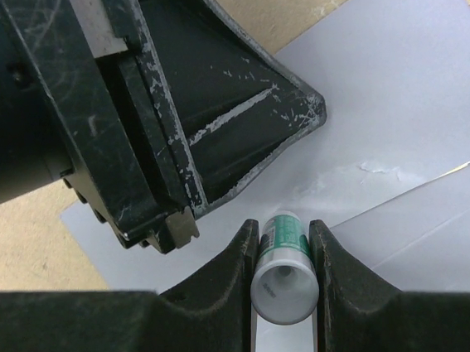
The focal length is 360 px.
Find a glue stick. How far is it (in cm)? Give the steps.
Position in the image: (283, 286)
Opposite edges: (257, 262), (315, 274)
Apparent span = √((315 − 257)² + (274 − 262)²) = 59 px
Real span ≈ 1.8 cm
Depth = focal length × real span ÷ apparent span = 360 × 1.8 ÷ 59 = 11.0 cm
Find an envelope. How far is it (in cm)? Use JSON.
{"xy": [433, 113], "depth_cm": 16.4}
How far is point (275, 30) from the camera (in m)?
0.17
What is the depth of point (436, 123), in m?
0.17
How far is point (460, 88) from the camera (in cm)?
16.2
